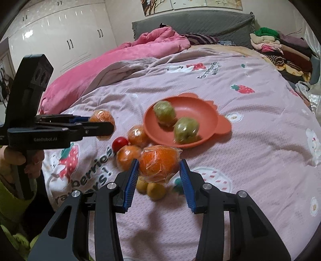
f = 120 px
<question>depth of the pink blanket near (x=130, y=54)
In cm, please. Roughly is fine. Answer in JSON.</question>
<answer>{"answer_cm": 54}</answer>
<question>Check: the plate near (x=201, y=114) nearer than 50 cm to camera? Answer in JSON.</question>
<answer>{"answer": true}</answer>
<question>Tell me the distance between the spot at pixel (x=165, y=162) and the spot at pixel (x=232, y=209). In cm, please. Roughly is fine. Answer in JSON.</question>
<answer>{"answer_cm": 7}</answer>
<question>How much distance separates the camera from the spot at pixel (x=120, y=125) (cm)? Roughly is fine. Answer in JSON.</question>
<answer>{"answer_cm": 26}</answer>
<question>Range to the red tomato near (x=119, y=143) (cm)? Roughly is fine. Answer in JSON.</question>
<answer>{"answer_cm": 20}</answer>
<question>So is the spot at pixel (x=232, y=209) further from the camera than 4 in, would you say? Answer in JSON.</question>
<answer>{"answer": false}</answer>
